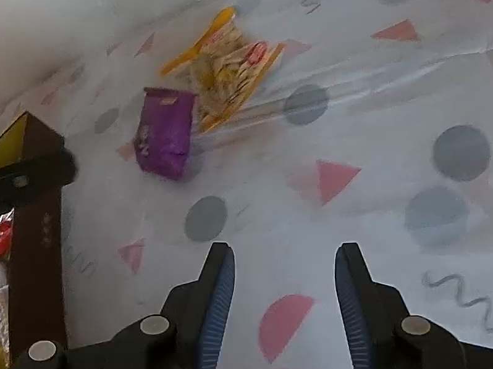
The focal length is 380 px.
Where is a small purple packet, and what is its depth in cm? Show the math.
Position in the image: (160, 140)
Opposite edges: (156, 173), (173, 89)
Span in pixels = sqrt((173 - 156)**2 + (173 - 89)**2) = 86 px
Real span ~ 5.9 cm
Distance = focal length * real span / span in pixels = 380 * 5.9 / 86 = 26.1 cm
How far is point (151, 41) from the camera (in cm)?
37.3
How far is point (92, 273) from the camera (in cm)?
24.1
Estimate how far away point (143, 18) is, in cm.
39.9
